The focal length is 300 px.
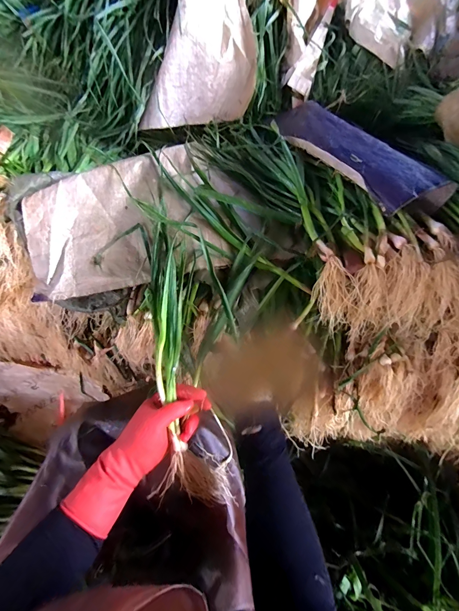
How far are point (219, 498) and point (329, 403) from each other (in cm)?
21.6

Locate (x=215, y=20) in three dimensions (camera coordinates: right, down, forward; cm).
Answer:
(-3.7, -72.5, 75.2)

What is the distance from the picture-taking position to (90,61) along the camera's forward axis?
0.760 meters

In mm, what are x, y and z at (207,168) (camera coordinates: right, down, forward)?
(-48, -303, 655)

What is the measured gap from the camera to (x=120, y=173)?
0.630 meters

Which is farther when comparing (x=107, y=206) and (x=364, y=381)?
(x=107, y=206)

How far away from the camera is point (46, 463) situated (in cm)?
43.7

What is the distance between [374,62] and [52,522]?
1.155 m

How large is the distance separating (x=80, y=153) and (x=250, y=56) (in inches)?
20.44

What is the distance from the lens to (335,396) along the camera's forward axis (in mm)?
466

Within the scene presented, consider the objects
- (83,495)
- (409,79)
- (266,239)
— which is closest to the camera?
(83,495)

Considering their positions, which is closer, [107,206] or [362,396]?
[362,396]

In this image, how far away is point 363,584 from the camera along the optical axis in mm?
483

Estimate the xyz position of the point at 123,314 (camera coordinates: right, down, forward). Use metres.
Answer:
(-0.186, 0.015, 0.518)

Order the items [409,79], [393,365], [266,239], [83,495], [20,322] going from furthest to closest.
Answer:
[409,79] > [20,322] > [266,239] > [393,365] > [83,495]

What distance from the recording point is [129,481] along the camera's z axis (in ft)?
1.233

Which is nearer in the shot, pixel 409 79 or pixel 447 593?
pixel 447 593

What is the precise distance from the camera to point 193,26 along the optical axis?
72.9cm

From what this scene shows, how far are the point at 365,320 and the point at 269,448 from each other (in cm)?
25.3

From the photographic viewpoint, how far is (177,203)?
1.946 feet

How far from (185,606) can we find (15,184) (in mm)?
693

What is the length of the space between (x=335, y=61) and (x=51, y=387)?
1.158 metres

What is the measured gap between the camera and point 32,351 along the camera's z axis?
2.528 feet
